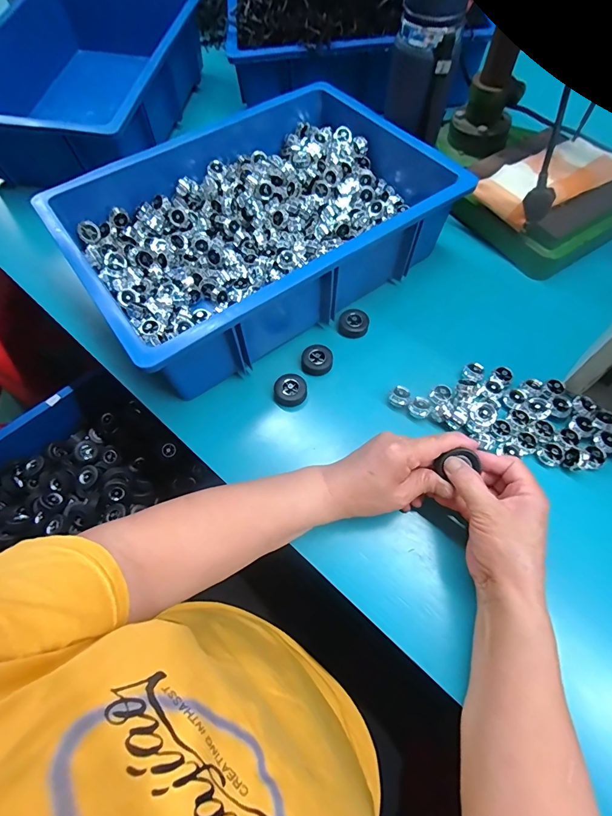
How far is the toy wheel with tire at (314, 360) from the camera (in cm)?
44.9
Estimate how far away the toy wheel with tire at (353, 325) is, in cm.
47.1
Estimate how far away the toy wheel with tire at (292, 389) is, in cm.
42.8
